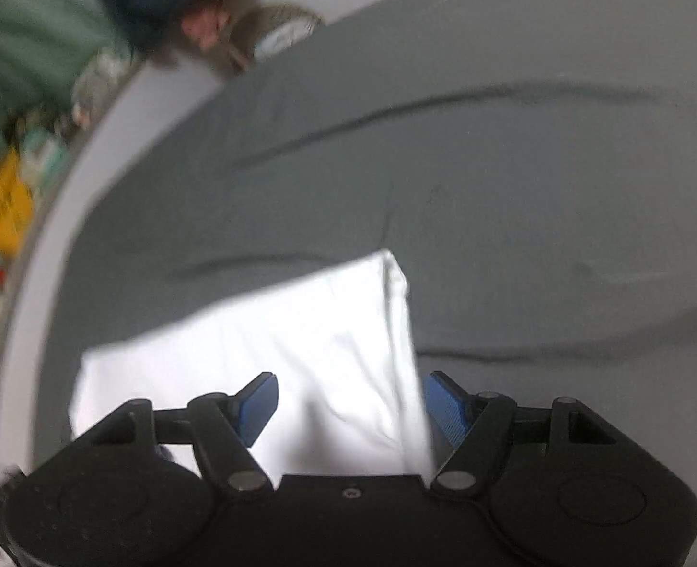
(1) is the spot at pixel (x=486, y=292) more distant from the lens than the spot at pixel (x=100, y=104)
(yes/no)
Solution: No
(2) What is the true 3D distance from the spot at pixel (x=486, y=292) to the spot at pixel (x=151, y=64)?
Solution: 160.6cm
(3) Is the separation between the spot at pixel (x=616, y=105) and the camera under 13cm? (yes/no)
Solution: No
